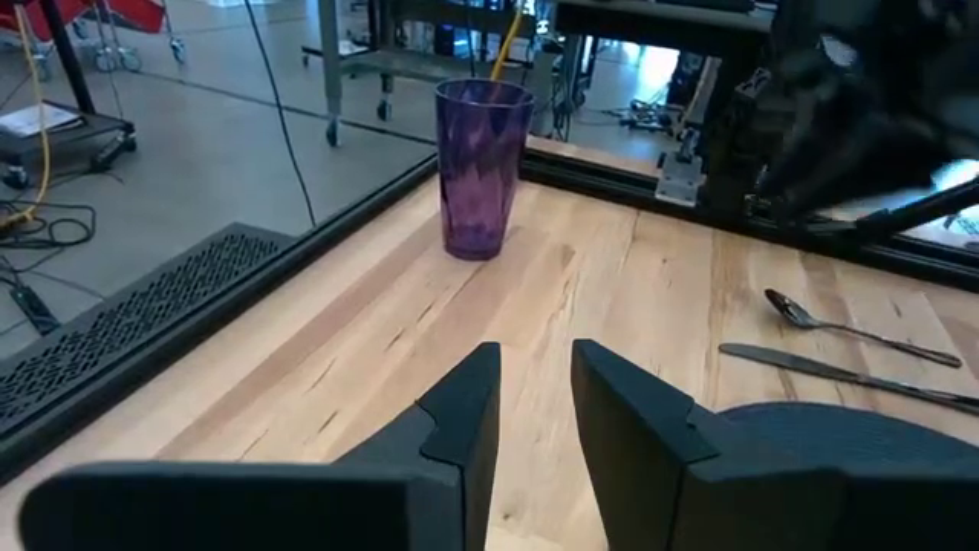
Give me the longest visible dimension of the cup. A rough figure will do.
17 cm
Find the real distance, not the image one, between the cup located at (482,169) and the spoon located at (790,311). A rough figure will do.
31 cm
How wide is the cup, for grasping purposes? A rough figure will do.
7 cm
